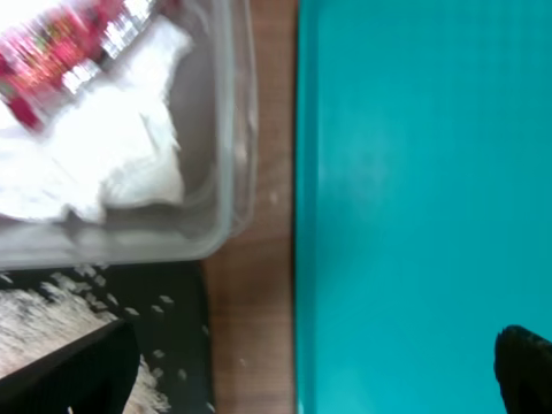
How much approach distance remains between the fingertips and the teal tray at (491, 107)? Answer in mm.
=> 226
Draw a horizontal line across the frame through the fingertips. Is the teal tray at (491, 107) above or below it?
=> above
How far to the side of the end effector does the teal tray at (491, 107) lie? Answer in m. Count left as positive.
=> -0.135
